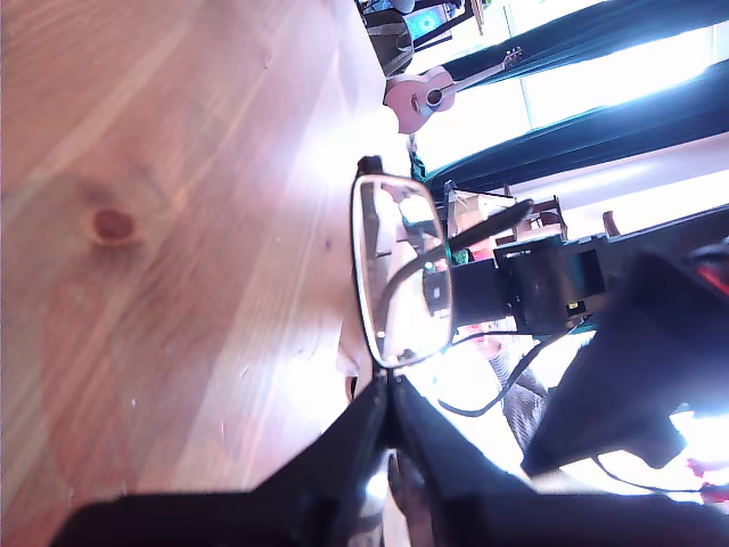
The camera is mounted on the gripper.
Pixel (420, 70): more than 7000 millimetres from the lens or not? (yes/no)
No.
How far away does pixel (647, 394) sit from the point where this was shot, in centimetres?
18.2 centimetres.
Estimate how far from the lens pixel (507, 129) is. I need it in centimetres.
368.0 centimetres.
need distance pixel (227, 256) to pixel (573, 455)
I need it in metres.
0.158 metres.
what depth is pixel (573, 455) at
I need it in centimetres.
17.5 centimetres.
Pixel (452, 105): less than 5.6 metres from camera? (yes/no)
Yes.
